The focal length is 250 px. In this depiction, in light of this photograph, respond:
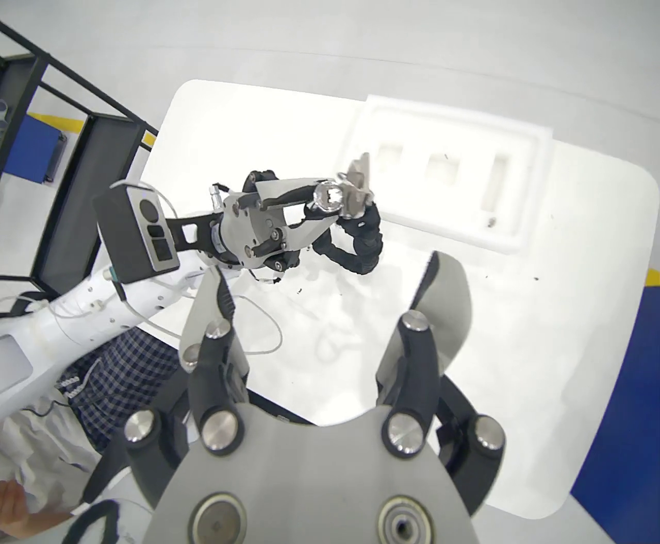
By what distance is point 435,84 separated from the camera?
107.9 centimetres

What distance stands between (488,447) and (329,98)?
0.578m

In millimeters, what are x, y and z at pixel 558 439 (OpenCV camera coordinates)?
(373, 280, 341)

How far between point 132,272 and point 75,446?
28.25 inches

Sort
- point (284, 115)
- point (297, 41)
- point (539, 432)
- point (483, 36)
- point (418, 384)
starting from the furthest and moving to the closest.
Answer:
point (297, 41) → point (483, 36) → point (284, 115) → point (539, 432) → point (418, 384)

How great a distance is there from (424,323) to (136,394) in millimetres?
770

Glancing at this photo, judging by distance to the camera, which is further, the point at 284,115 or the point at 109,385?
the point at 109,385

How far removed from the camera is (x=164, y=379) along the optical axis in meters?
0.630

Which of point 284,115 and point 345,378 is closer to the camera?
point 345,378

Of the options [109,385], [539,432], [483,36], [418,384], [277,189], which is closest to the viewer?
[418,384]

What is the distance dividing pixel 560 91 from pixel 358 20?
1031 mm

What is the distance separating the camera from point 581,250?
36.5cm

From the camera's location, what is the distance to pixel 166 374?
2.057ft

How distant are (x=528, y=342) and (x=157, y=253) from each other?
0.509 metres

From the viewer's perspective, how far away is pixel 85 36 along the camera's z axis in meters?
1.848

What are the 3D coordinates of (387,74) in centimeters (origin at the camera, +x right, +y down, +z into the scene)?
(32.1, -89.7, 114.6)

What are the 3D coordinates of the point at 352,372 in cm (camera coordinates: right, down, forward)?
(5.5, 19.7, 42.9)

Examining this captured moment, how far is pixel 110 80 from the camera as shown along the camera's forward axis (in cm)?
164.0

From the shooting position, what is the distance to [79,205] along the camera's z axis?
94.5 cm

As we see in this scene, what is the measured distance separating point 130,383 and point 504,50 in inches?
73.16

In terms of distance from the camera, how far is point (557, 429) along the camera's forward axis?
0.343 m

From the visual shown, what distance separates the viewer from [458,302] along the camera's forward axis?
88mm

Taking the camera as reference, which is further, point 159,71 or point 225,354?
point 159,71
